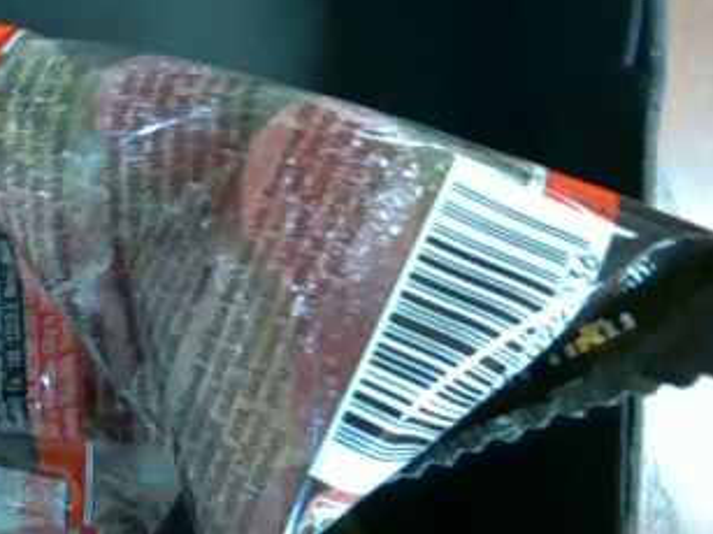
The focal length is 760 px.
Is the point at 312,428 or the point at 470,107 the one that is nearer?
the point at 312,428

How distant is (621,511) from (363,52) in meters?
0.117

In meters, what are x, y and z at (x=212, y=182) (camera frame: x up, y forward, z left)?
(0.010, 0.085, 0.017)

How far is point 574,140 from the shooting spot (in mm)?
145

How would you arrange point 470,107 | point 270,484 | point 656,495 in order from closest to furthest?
point 270,484 → point 470,107 → point 656,495

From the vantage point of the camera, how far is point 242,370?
0.080 m

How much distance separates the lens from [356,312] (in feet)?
0.258

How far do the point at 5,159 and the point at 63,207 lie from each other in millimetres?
10

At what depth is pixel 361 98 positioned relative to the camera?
0.188 metres

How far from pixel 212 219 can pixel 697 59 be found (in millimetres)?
177

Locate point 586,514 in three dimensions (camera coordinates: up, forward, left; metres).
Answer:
(-0.042, 0.135, -0.038)

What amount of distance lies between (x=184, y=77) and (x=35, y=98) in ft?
0.065

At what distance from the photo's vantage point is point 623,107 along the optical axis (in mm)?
132

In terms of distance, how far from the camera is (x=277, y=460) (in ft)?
0.255

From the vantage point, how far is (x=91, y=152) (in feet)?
0.297

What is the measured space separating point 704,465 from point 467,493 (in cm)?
8.8

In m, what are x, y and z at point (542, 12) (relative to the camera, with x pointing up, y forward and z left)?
(0.050, 0.153, -0.036)

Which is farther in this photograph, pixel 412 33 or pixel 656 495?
pixel 656 495

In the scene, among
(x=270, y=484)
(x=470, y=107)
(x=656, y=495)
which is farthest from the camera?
(x=656, y=495)

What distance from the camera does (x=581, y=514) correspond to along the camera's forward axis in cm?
13.7

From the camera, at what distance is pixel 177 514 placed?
0.081 m

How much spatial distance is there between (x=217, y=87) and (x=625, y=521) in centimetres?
9.4

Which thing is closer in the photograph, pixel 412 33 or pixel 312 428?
pixel 312 428
